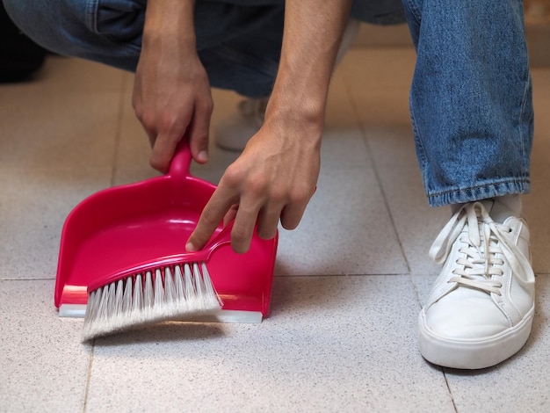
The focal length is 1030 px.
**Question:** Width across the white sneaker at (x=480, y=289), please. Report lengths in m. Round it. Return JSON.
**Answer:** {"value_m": 0.09}

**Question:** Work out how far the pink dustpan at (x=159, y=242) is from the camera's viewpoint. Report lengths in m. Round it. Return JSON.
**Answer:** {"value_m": 1.09}

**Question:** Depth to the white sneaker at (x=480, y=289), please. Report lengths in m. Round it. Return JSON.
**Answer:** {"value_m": 0.99}

